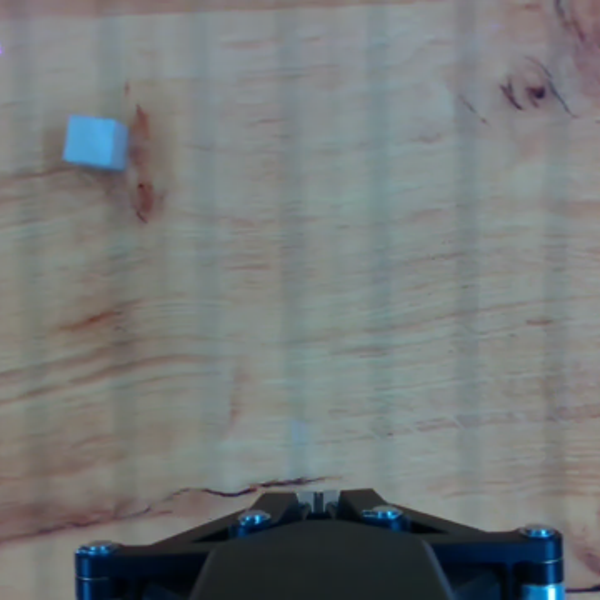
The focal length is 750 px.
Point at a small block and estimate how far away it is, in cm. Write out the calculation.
Pixel: (94, 149)
Endpoints: (93, 168), (99, 118)
Size in pixels = √((99 - 93)² + (168 - 118)²) = 50 px
Actual size ≈ 2.1 cm
Distance = focal length × actual size / size in pixels = 750 × 2.1 / 50 = 31.5 cm
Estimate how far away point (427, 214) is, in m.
0.34
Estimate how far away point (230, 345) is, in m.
0.35
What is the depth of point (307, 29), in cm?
33.9
